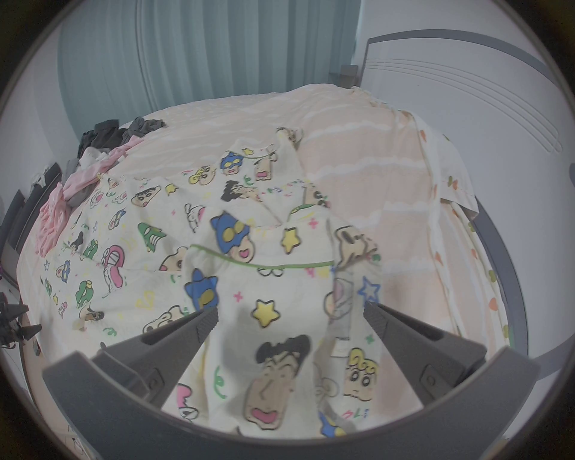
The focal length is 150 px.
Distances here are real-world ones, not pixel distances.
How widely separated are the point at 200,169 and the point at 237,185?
0.090 m

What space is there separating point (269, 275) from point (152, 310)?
11.3cm

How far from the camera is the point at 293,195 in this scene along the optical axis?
16.9 centimetres

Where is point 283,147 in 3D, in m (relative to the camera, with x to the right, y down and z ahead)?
(-0.004, -0.106, 0.184)

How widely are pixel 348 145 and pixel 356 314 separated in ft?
0.689

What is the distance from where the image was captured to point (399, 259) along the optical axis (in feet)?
0.474

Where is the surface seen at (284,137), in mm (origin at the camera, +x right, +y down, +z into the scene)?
(-4, -123, 188)

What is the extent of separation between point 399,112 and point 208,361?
1.441 feet

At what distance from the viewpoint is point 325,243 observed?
13.1 cm

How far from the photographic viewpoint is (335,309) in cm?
12.5

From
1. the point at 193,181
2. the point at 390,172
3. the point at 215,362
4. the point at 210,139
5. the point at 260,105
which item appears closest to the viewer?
the point at 215,362

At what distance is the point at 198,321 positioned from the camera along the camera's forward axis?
0.218ft

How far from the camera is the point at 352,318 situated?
0.119m

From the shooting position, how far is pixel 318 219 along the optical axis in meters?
0.143

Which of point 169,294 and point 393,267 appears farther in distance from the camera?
point 393,267

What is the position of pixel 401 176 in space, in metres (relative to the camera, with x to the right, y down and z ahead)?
(0.161, -0.075, 0.182)

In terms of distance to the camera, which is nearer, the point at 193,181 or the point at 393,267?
the point at 393,267

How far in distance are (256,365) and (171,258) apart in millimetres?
132

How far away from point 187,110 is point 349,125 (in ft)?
3.007

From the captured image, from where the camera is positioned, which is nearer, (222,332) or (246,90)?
(222,332)

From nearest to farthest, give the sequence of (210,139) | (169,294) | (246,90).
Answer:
(169,294), (210,139), (246,90)

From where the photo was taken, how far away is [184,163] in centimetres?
26.5

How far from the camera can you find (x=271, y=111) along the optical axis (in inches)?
15.57
